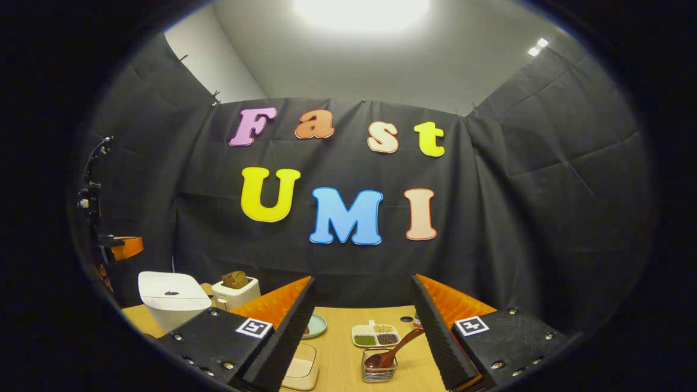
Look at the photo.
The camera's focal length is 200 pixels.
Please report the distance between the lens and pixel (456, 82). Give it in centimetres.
174.4 cm
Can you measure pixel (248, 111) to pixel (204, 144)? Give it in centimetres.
36.2 cm
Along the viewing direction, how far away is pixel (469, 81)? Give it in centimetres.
164.1 cm
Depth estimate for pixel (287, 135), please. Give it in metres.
1.019 m
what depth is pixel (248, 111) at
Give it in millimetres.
998 mm
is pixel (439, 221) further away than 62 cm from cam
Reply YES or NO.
YES
